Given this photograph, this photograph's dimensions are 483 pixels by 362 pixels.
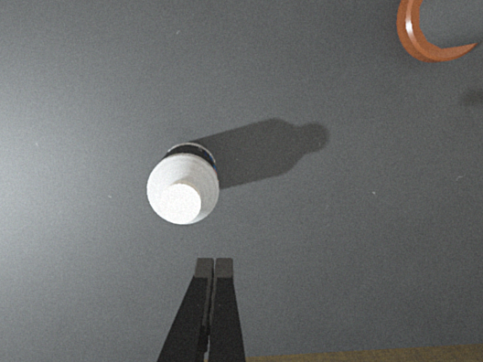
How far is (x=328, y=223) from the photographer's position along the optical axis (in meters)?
0.403

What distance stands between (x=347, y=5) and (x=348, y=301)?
342 millimetres

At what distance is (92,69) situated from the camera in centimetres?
34.0

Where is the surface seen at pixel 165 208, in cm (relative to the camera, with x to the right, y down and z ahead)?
(-5.6, 2.1, 25.1)

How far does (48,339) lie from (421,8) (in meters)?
0.544

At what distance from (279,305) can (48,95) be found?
1.146ft

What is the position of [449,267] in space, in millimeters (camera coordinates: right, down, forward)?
(262, 110, 433)

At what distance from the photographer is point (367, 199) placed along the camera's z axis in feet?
1.316

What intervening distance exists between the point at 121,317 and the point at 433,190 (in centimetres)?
40.2

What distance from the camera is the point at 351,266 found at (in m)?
0.420

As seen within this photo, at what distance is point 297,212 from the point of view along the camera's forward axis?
15.61 inches

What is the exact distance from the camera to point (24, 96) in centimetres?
33.9

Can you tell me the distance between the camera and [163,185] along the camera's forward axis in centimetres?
26.7

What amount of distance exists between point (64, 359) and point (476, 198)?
537mm

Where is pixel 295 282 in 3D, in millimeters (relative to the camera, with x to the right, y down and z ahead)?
(67, 124, 417)

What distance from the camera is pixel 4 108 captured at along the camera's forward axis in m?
0.340

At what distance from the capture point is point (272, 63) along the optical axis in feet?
1.166

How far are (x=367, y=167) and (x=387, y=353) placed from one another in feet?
2.081
